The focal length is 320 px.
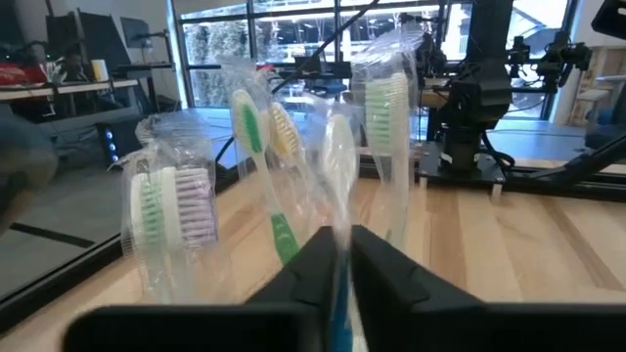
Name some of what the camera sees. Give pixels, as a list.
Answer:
- wrapped toothbrush [337, 176]

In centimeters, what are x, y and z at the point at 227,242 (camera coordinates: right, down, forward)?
(-10.4, 7.4, 37.5)

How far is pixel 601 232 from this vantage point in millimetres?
368

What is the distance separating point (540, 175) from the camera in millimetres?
475

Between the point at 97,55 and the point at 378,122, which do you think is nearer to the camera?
the point at 378,122

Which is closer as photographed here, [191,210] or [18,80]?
[191,210]

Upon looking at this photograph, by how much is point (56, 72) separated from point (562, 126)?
17.436 feet

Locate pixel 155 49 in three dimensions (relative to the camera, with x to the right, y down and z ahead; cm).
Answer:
(-212.6, -172.6, 417.7)

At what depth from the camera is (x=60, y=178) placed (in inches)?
121.70

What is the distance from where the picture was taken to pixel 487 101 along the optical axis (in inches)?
17.11

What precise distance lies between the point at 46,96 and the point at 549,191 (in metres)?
3.67

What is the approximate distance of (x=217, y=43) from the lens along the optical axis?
4698 millimetres

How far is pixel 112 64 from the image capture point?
349.4 centimetres

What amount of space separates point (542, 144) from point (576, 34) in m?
1.14

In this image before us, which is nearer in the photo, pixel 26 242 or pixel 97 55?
pixel 26 242

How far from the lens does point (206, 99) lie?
197.48 inches

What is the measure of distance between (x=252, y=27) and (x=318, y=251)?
5.01 m

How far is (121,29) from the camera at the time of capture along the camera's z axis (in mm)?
3752
